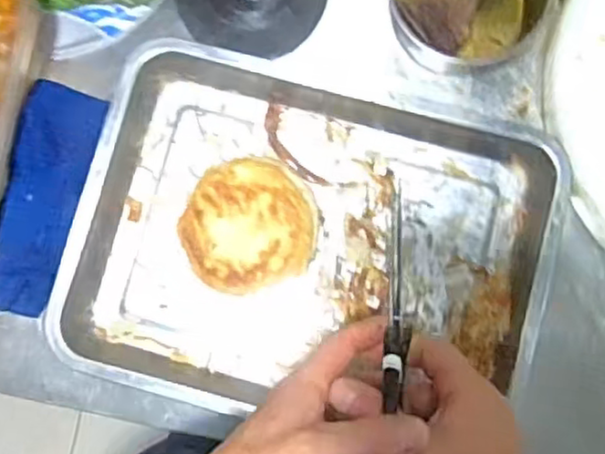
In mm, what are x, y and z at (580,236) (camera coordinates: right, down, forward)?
(243, 8, 597)

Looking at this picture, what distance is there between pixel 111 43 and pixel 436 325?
15.66 inches

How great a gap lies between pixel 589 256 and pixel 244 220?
0.303 m

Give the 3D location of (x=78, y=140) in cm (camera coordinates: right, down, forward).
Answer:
(-19.9, -7.7, 59.9)

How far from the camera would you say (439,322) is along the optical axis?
1.975ft

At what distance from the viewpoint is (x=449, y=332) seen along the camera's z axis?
599mm

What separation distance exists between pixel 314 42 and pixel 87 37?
0.216 metres

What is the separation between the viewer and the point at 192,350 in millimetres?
607

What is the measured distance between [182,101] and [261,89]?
7.3 cm

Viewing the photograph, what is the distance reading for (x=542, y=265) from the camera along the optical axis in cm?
56.3

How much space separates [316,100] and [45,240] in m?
0.270

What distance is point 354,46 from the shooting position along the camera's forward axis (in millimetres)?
646

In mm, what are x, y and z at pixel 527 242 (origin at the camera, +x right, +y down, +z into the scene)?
(198, 13, 603)

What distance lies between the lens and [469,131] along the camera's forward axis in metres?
0.607

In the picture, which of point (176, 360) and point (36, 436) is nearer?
point (176, 360)

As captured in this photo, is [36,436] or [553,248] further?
[36,436]

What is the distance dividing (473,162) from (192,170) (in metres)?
0.254

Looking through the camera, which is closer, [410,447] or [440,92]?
[410,447]

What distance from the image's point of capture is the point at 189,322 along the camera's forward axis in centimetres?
60.9

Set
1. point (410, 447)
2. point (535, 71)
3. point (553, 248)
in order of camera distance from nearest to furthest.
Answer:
point (410, 447) → point (553, 248) → point (535, 71)

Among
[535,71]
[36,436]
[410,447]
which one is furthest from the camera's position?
[36,436]

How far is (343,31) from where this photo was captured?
649 mm

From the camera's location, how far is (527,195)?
606 millimetres
